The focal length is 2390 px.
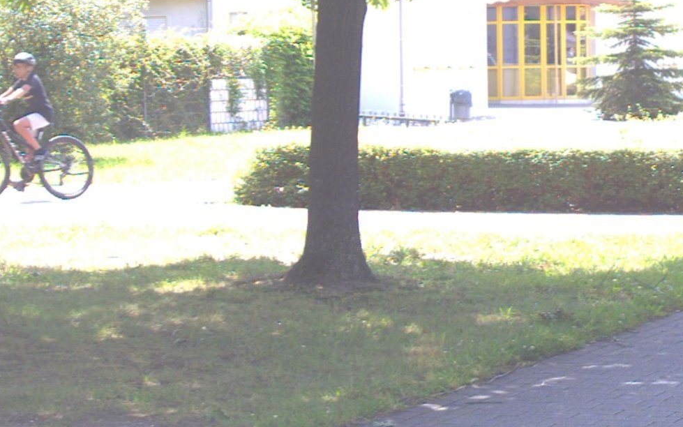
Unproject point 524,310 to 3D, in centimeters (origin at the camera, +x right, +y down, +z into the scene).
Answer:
(112, 59, 1456)

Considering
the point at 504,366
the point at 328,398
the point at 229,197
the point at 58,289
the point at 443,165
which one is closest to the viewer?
the point at 328,398

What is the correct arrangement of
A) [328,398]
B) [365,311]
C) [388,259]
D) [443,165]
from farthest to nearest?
[443,165]
[388,259]
[365,311]
[328,398]

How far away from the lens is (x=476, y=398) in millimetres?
11382

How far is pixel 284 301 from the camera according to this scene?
14.9 m

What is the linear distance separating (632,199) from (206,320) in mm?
10296

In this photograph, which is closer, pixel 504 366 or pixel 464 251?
pixel 504 366

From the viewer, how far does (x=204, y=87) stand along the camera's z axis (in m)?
42.1

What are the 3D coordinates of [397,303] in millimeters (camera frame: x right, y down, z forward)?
(347, 553, 14851)

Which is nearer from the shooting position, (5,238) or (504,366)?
(504,366)

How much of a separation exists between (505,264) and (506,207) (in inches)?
222

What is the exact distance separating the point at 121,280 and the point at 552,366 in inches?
173

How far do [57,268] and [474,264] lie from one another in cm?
314

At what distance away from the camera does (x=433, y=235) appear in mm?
20114

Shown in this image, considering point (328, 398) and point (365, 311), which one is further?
point (365, 311)

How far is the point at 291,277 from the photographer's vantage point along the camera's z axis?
623 inches

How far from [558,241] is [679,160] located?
413 centimetres

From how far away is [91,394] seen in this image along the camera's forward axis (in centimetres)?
1126

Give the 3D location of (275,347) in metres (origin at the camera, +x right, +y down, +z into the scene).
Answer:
(-0.36, 0.73, 13.10)

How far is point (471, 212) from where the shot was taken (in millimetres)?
23004

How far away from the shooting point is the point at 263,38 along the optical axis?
1740 inches

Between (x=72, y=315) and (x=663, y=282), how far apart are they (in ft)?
14.5

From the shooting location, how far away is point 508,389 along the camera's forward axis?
11.9 m
